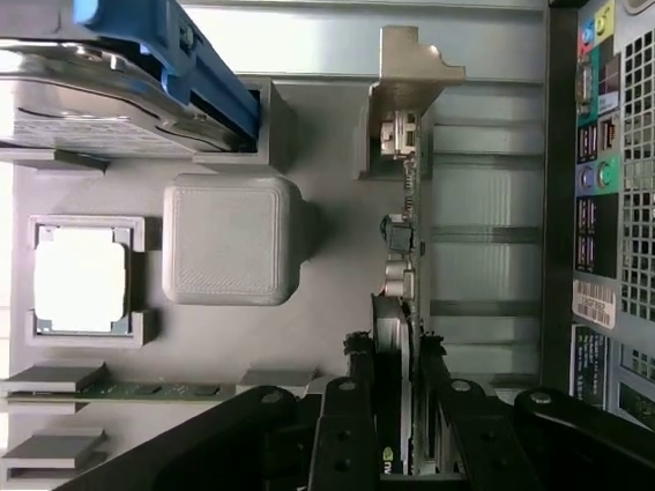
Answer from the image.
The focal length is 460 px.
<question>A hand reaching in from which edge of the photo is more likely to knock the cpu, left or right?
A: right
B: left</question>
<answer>B</answer>
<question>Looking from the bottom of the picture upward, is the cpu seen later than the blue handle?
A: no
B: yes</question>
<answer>A</answer>
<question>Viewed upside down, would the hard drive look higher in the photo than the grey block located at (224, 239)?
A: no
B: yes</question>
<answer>A</answer>
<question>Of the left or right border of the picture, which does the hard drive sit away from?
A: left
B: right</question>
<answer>B</answer>
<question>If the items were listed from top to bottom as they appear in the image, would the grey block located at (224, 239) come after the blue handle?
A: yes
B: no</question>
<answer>A</answer>
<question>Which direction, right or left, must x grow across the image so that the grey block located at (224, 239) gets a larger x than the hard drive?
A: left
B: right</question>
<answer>B</answer>
